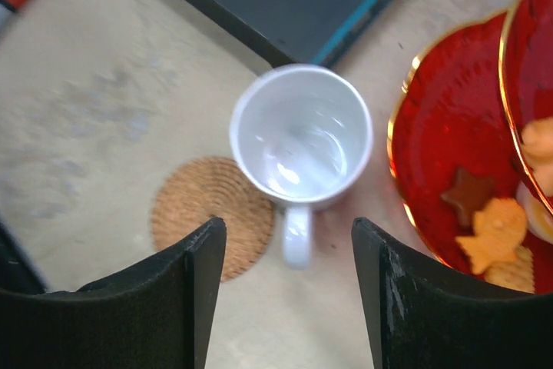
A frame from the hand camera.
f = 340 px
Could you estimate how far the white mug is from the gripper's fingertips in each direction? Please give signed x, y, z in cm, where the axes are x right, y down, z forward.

[-0.2, -7.7, 7.9]

